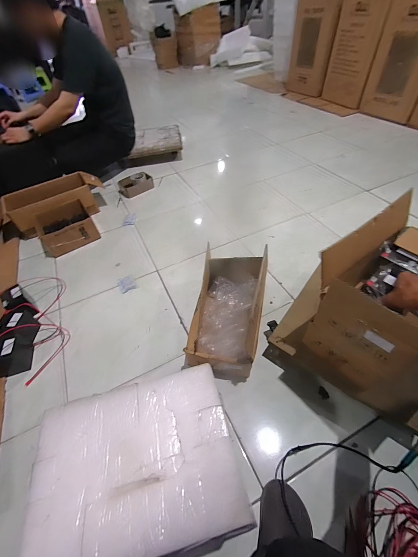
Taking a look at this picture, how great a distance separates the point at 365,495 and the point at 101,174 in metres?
1.854

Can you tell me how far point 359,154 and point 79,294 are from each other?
185.5cm

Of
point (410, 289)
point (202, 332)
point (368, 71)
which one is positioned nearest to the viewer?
point (410, 289)

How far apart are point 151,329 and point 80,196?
85.4cm

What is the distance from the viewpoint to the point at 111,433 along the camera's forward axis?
385mm

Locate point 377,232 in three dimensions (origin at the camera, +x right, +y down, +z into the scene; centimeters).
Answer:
(38.2, -10.5, 56.1)

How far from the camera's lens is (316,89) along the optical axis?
2.240m

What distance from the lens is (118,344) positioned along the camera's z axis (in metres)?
0.831

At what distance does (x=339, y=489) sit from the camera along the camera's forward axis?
560 millimetres

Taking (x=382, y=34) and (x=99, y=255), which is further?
(x=382, y=34)

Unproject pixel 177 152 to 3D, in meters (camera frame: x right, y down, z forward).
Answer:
(-0.219, -0.871, 1.713)

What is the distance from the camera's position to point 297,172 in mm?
1446

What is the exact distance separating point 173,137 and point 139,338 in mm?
1439

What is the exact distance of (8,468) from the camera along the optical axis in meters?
0.621

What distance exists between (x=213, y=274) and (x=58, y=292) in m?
0.646

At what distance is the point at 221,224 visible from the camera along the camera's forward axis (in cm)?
120.9

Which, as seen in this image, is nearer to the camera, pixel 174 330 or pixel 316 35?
pixel 174 330

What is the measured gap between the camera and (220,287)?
0.755 meters

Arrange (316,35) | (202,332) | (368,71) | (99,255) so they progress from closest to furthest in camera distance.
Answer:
(202,332)
(99,255)
(368,71)
(316,35)

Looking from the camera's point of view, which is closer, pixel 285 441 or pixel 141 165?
pixel 285 441

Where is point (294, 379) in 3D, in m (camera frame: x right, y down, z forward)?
(0.254, 0.298, 0.730)

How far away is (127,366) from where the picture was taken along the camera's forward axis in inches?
30.81

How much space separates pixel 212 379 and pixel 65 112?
5.005 ft
